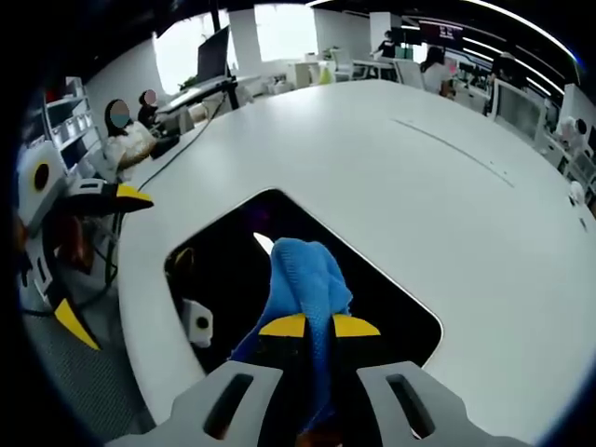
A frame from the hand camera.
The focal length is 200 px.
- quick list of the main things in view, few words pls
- gripper, cloth, dark panel, table, monitor, people, office furniture
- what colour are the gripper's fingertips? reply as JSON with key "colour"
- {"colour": "yellow"}
- Please report the distance between the lens and the blue cleaning cloth @ (305, 276).
- 113 millimeters
- How far is pixel (373, 128) from me, looking through this camera?
- 325 millimeters
- Find which of pixel (291, 77) and pixel (393, 91) lies farther from the camera.
- pixel (291, 77)
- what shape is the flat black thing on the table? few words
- rectangle with rounded corners
